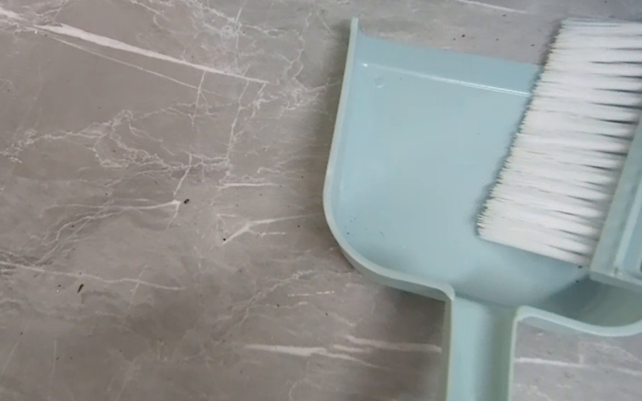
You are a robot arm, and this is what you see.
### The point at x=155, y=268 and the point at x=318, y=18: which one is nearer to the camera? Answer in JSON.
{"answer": "point at x=155, y=268"}

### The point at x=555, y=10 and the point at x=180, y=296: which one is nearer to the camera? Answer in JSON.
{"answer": "point at x=180, y=296"}

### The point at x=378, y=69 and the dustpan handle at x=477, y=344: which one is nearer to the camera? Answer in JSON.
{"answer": "dustpan handle at x=477, y=344"}

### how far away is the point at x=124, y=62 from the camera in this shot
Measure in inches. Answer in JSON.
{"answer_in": 9.1}

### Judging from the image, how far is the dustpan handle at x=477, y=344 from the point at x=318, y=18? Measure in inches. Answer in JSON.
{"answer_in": 6.1}

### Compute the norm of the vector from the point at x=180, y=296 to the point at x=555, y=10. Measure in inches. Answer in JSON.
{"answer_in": 8.4}

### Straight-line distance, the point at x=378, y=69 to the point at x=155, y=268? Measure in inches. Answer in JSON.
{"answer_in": 5.3}

